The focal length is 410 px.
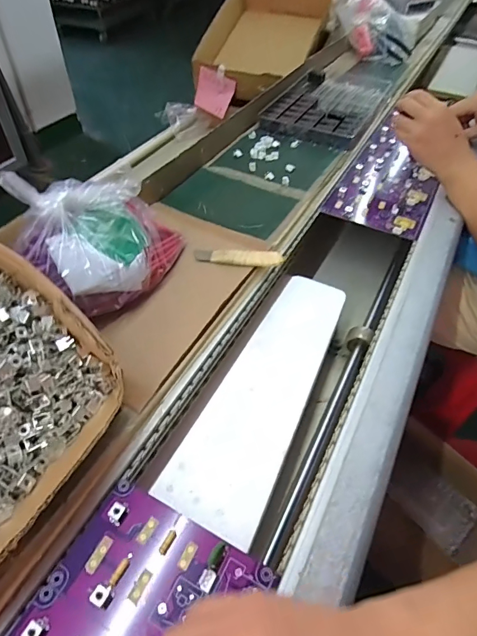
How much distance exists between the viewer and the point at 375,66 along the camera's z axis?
1.112m

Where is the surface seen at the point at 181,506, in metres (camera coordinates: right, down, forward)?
(-0.051, 0.170, 0.368)

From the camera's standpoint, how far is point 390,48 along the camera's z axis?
1.134 metres

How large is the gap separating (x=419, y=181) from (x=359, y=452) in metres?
0.530

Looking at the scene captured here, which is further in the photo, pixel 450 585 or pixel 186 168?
pixel 186 168

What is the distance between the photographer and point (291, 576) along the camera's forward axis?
0.946 feet

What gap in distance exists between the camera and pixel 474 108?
28.97 inches

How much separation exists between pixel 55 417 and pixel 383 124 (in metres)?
0.808

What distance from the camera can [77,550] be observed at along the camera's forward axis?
0.993 feet

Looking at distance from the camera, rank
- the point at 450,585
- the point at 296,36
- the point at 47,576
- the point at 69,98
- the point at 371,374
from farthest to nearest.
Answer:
1. the point at 69,98
2. the point at 296,36
3. the point at 371,374
4. the point at 47,576
5. the point at 450,585

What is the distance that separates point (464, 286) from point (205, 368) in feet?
1.884

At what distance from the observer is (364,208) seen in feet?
2.029

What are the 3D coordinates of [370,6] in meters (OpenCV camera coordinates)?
(0.368, -0.870, 1.138)

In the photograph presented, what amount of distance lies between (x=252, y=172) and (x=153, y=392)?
16.93 inches

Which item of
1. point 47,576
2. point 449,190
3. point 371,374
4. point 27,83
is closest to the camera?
point 47,576

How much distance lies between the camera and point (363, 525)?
30.9 centimetres

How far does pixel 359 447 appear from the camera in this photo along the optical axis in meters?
0.353

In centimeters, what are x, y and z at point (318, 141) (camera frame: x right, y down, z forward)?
(14.6, -31.9, 73.9)

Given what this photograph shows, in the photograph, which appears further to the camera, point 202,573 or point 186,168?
point 186,168

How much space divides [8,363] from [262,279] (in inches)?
11.37

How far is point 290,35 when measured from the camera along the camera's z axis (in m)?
1.011

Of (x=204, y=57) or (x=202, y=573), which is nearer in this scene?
(x=202, y=573)

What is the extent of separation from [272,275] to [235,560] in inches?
12.67
